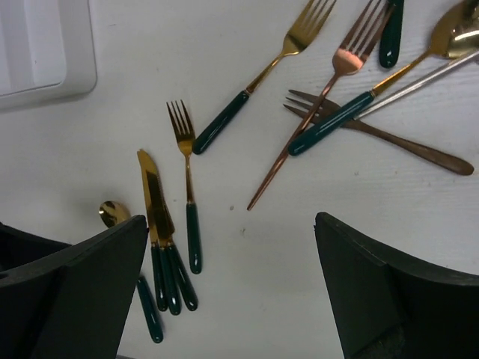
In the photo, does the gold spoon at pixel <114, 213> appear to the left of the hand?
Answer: yes
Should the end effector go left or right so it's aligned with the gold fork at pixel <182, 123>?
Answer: left
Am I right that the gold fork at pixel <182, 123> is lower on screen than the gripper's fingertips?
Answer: no
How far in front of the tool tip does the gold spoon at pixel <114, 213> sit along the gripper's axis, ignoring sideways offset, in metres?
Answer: 0.122
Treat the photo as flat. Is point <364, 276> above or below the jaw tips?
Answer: below
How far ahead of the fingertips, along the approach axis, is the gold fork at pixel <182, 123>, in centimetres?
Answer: 17.4
